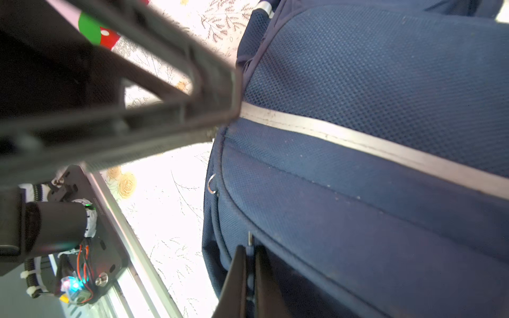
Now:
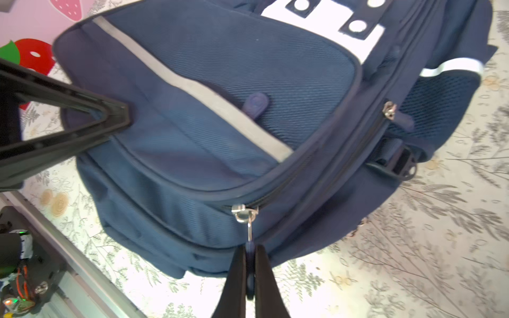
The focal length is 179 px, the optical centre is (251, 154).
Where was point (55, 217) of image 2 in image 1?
[122, 198]
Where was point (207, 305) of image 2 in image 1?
out of view
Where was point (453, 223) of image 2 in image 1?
out of view
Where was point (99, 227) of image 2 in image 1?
[170, 233]
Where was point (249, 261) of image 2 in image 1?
on the gripper
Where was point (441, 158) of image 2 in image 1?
out of view
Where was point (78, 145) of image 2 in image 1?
moved
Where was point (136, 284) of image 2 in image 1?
out of view
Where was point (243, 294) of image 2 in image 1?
on the gripper
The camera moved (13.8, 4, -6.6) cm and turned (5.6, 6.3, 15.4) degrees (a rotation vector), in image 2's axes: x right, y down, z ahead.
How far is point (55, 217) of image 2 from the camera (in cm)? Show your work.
In image 1: (122, 198)
Lens distortion: small
Without the rotation = (122, 198) rotated by (-5.6, -6.3, -15.4) degrees = (105, 262)
Shift in x = 105 - 55 = 50 px
Pixels from centre = 105 - 251 = -146 px
Depth = (focal length * move right - pixels from centre * move ahead) / shift = (179 * 13.8 - (-146) * (-6.6)) / 50 = (2470.2 - 963.6) / 50 = 1506.6 / 50 = 30.1 cm
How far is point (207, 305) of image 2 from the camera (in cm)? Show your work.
In image 1: out of view, so can't triangulate
Depth by eye ≈ 21.1 cm
